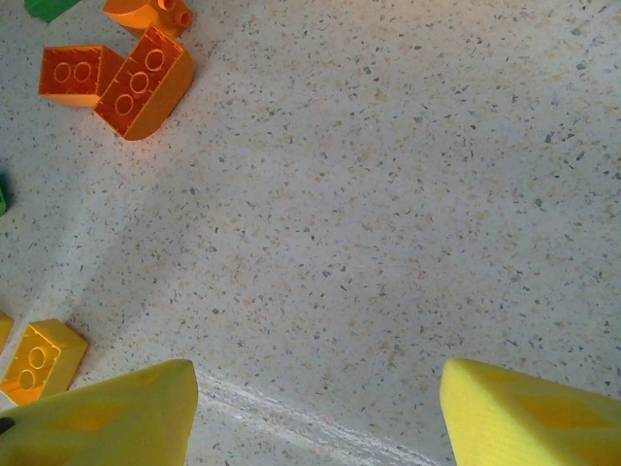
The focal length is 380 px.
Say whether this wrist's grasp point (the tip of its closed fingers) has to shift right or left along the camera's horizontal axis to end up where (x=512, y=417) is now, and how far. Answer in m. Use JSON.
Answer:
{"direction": "right", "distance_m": 0.032}

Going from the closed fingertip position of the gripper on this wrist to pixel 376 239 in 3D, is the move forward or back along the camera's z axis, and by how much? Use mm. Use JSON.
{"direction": "forward", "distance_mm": 108}

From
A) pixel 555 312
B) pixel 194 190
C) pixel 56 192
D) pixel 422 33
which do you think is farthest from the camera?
pixel 56 192

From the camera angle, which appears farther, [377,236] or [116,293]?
[116,293]

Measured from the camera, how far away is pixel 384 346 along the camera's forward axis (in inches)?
7.74

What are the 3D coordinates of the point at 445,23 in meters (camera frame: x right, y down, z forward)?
(0.070, -0.112, 0.197)

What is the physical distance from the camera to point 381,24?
207 millimetres

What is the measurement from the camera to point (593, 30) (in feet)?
0.587

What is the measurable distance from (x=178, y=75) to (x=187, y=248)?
10.2 centimetres

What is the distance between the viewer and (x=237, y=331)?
0.219 meters

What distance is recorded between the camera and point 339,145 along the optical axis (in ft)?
0.687

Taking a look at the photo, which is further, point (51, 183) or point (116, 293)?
point (51, 183)

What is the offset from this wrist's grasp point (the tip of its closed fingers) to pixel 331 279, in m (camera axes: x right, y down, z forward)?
(0.009, -0.012, 0.113)

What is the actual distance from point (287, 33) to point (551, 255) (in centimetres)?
18.6

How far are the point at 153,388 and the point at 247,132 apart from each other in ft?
0.579

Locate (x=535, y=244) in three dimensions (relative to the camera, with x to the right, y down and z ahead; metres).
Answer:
(0.107, 0.003, 0.180)

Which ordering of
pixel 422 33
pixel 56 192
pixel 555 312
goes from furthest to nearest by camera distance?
pixel 56 192 > pixel 422 33 > pixel 555 312

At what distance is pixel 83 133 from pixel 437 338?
0.260m

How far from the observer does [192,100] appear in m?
0.236

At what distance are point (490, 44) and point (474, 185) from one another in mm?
73

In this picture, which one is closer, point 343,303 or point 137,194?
point 343,303

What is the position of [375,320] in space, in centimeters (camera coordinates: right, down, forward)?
(3.3, 4.4, 19.9)

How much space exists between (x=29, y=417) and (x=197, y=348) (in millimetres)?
167

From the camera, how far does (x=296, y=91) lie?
21.8 cm

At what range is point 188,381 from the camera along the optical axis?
8.8cm

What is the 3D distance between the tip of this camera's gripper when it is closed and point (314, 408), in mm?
126

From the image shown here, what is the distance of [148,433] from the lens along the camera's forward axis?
69mm
